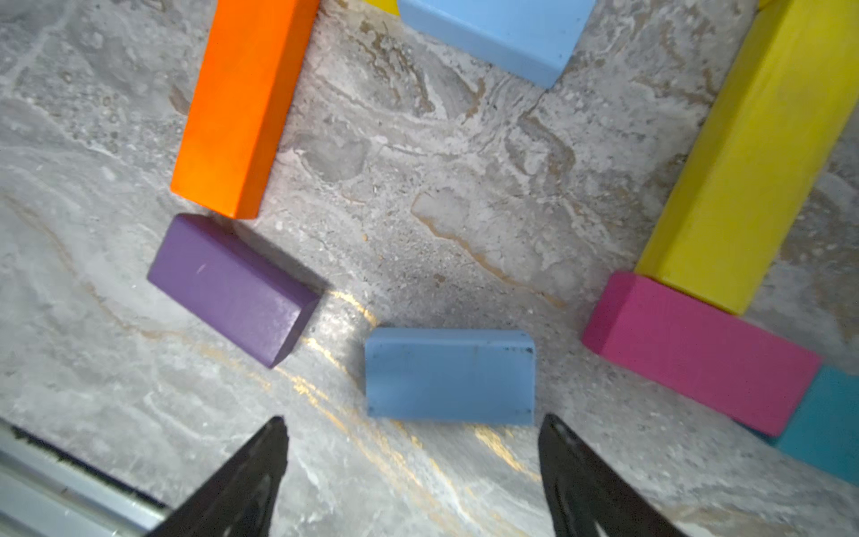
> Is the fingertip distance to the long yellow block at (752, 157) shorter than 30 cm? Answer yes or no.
yes
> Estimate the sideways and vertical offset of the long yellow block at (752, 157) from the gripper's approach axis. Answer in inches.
4.0 in right, 2.9 in up
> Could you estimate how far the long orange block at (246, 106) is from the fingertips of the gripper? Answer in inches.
4.8 in
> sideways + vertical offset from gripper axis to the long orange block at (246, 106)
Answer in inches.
2.5 in left, 3.4 in up
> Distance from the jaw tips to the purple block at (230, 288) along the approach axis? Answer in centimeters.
3.5 cm
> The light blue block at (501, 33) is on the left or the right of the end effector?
right
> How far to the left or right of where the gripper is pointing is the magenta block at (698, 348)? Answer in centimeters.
9.1 cm right
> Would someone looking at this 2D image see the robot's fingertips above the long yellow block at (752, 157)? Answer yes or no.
no
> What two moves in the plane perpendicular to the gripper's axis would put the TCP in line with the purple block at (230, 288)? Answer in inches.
2.8 in left, 1.1 in up
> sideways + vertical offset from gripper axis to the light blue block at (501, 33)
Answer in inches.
1.0 in right, 4.2 in up
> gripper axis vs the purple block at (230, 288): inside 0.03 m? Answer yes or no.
no
